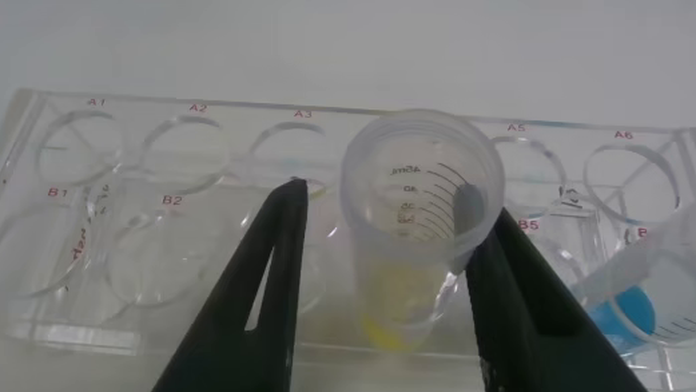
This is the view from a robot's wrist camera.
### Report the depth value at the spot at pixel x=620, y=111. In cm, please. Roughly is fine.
~25 cm

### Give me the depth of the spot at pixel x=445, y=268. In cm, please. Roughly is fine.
~11 cm

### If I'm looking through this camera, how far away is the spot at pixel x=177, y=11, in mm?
~271 mm

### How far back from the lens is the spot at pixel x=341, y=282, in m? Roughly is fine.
~0.19 m

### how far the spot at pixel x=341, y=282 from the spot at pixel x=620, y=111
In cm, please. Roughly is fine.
~19 cm

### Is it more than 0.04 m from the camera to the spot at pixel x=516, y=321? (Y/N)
Y

